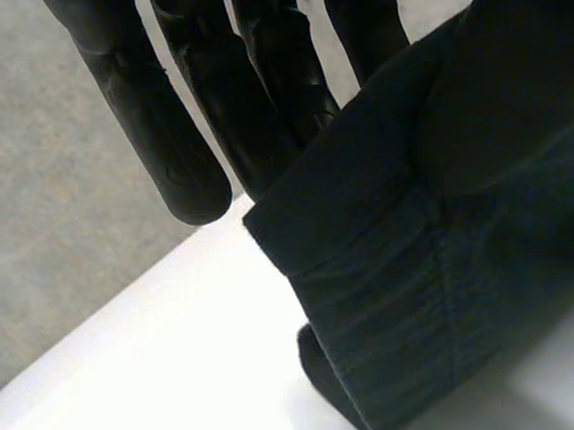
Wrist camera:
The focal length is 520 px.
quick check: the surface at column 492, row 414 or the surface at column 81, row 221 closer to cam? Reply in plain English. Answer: The surface at column 492, row 414, by the look of it.
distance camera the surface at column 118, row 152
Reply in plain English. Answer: The camera is 27.0 inches from the surface at column 118, row 152.
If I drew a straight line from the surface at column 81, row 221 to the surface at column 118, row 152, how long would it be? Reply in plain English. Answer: Looks like 3.9 inches.
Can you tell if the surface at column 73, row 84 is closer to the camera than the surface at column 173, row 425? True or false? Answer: false
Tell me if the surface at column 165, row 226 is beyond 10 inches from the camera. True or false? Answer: true
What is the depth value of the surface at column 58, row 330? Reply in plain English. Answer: Roughly 27.8 inches.
